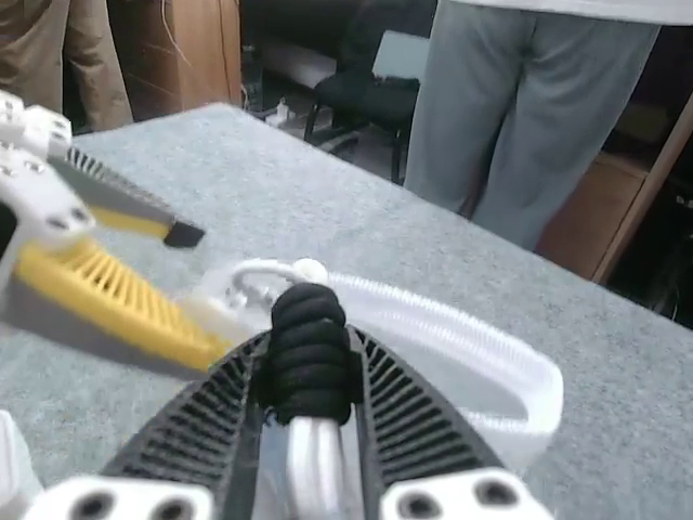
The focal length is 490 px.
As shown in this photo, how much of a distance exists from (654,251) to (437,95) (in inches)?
39.14

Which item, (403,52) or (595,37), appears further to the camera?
(403,52)

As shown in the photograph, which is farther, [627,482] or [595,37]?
[595,37]

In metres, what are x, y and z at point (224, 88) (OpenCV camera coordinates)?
(-0.434, -0.617, 1.853)

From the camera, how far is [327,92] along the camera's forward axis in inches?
65.72

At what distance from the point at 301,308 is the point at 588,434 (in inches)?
13.20

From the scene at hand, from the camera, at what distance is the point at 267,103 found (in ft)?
7.270

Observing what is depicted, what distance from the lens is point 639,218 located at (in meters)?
1.034

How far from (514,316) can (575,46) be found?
1.479ft

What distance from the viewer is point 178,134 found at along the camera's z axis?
2.199ft

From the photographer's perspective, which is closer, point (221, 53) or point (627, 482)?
point (627, 482)

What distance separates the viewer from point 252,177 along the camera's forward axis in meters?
0.605

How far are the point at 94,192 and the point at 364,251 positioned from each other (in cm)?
34.7

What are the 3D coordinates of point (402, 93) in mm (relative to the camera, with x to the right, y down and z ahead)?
(208, -536, 1661)

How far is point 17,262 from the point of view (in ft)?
0.466

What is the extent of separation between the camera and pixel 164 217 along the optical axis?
0.657 ft

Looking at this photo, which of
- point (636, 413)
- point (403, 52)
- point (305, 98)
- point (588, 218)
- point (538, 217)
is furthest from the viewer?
point (305, 98)

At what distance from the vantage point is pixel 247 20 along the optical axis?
2085 millimetres

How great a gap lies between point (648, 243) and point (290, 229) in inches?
51.46

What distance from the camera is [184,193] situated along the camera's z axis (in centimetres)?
56.1

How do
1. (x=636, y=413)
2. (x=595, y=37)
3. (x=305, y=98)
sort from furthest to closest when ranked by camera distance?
(x=305, y=98)
(x=595, y=37)
(x=636, y=413)

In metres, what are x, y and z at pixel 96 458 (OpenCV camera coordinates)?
(-0.156, 0.132, 0.317)

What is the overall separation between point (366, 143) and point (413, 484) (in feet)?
6.646
